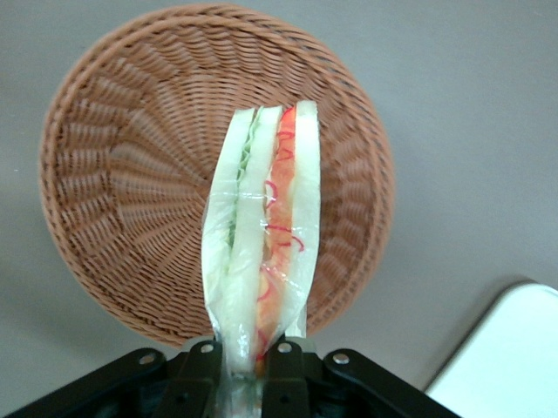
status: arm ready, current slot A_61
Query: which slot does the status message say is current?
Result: slot A_61
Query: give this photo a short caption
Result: a gripper holds a wrapped sandwich over a round woven basket.
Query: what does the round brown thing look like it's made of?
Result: it looks like woven wicker or a similar wicker-like material.
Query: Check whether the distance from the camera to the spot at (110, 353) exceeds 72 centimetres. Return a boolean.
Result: False
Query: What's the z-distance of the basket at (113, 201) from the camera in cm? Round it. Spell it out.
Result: Thirty-three centimetres
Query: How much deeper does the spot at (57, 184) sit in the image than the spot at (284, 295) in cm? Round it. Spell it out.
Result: Fifteen centimetres
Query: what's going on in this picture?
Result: a black gripper is holding what looks like a sandwich in clear plastic wrap above a round brown basket on a grey surface, with part of a white object at the right edge.
